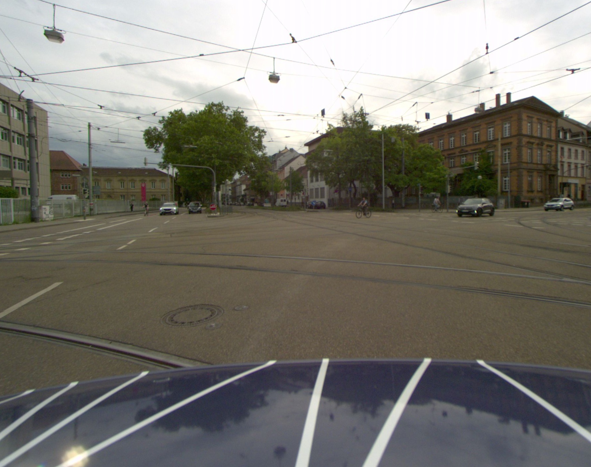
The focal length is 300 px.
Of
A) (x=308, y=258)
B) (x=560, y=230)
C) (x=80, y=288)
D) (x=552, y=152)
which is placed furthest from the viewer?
(x=552, y=152)

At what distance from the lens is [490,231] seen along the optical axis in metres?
12.4

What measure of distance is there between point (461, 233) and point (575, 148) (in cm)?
5730

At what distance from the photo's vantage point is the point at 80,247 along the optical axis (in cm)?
1214

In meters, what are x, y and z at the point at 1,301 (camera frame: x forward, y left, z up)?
(5.79, 4.92, -1.11)

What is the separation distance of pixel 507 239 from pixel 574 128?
65117 mm

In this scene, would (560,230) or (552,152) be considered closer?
(560,230)

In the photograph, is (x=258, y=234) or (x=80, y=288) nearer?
(x=80, y=288)

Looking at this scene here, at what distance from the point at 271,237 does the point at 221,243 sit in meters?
2.23

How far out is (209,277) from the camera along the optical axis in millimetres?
6899

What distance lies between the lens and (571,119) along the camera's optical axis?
51.2 meters

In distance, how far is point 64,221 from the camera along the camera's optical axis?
28488 millimetres

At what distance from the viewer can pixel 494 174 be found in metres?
45.3

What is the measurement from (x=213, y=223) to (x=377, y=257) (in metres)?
16.6

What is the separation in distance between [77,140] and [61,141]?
104cm

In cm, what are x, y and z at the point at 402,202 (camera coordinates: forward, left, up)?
(4136, -1557, 441)

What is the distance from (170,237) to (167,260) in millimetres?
6273

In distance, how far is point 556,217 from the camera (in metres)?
19.8

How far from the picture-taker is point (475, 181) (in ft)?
141

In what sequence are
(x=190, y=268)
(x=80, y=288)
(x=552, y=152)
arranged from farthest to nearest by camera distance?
(x=552, y=152) → (x=190, y=268) → (x=80, y=288)

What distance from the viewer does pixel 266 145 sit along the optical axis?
2638 inches

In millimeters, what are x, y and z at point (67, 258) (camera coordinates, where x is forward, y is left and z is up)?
(9890, 6711, -679)

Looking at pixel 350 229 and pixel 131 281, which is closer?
pixel 131 281
